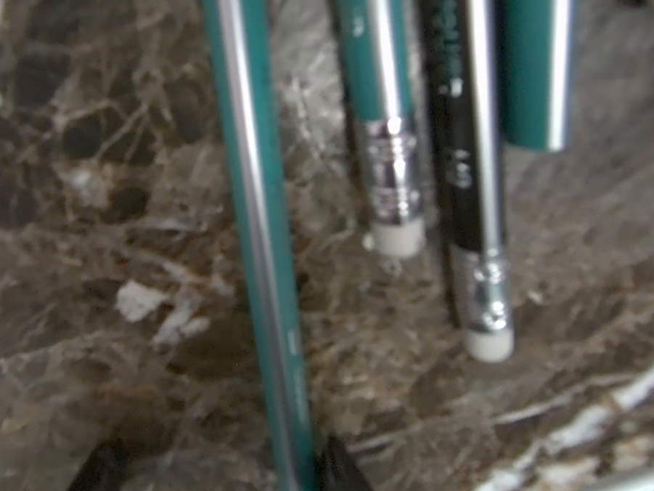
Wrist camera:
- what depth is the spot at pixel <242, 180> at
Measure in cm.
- 6.4 cm
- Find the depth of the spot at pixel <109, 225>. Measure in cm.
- 6.8 cm
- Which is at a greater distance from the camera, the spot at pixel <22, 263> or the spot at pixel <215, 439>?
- The spot at pixel <215, 439>
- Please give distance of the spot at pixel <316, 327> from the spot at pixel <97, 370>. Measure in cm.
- 3.8 cm
